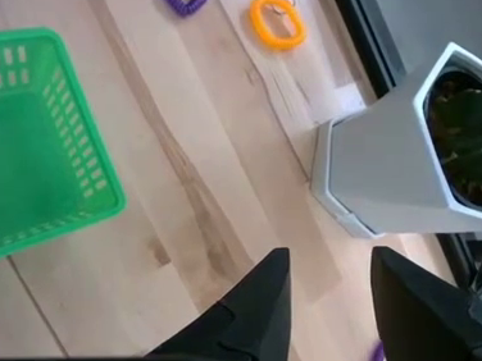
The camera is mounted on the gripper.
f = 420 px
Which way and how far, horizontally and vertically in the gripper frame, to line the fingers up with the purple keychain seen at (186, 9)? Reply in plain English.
In the gripper's frame, pointing the fingers straight at the purple keychain seen at (186, 9) calls for a shift of 10.4 centimetres to the left and 8.1 centimetres up.
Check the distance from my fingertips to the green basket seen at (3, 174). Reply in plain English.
Right now, the green basket seen at (3, 174) is 24.9 centimetres from the gripper tips.
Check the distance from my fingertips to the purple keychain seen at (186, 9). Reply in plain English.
Right now, the purple keychain seen at (186, 9) is 30.6 centimetres from the gripper tips.
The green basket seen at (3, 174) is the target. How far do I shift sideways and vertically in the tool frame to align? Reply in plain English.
To line the gripper up with the green basket seen at (3, 174) in its own frame, it should move 19.7 centimetres to the left and 2.2 centimetres down.
